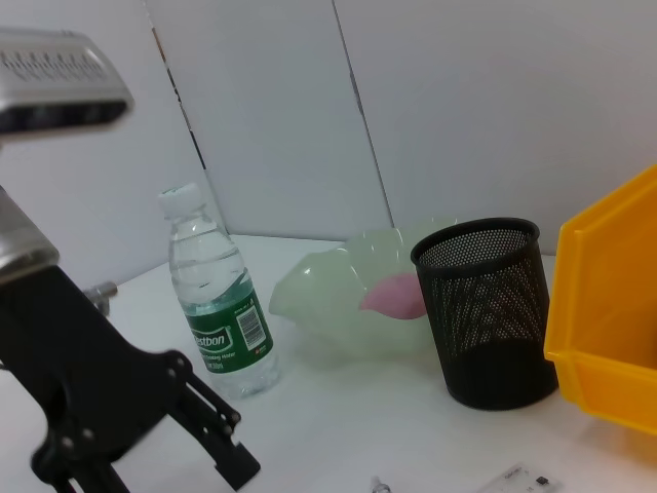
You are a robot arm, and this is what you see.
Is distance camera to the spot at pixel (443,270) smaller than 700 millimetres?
Yep.

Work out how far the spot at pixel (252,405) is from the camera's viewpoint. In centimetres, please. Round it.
Approximately 50 centimetres.

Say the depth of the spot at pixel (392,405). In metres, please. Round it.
0.44 metres, roughly.

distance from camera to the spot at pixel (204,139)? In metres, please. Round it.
It's about 1.00 metres away.

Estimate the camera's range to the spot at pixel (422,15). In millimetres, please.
The camera is 594 millimetres from the spot at pixel (422,15).

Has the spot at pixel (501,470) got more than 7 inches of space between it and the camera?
Yep.

